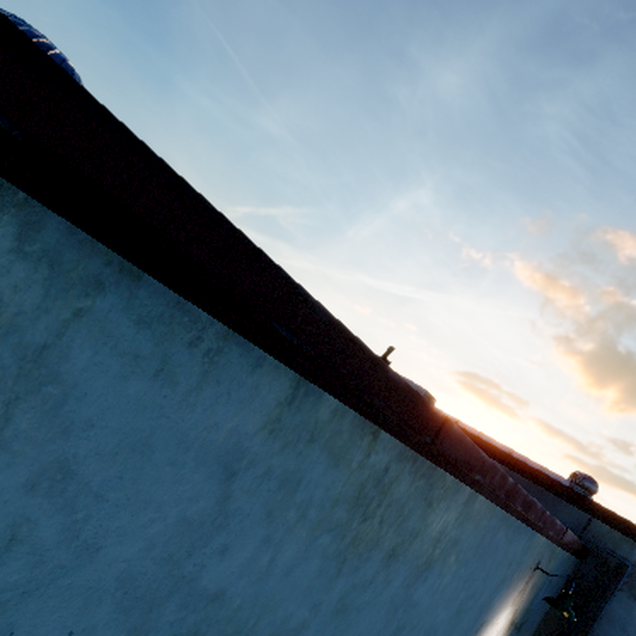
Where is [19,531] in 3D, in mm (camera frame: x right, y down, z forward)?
(-905, 657, 1616)

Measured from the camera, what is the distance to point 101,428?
67.0 inches

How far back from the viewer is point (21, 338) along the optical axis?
1463 mm

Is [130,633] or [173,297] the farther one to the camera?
[130,633]

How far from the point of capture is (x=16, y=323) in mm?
1445

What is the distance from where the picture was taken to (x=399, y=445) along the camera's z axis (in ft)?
9.95

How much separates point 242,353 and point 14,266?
797 mm

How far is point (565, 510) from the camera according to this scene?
9576 millimetres

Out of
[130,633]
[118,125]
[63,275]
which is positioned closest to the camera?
[118,125]

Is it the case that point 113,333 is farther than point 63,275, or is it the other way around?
point 113,333

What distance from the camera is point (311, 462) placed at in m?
2.51

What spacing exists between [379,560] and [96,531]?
7.10 ft

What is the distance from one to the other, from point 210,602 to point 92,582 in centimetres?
68

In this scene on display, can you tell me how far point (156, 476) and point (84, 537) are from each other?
0.99 feet

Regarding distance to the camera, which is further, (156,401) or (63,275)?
(156,401)

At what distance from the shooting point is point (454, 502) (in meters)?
3.92

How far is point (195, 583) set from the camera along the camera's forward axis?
2.24 meters

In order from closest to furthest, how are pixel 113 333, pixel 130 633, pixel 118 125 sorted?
1. pixel 118 125
2. pixel 113 333
3. pixel 130 633

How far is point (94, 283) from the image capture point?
1553 mm

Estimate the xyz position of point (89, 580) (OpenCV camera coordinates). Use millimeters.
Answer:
(-811, 941, 1850)

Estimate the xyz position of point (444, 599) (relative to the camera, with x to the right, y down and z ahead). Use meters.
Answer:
(1.17, 2.61, 4.64)

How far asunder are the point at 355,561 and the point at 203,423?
1768 mm

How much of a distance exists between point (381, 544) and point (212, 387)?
2.00 m
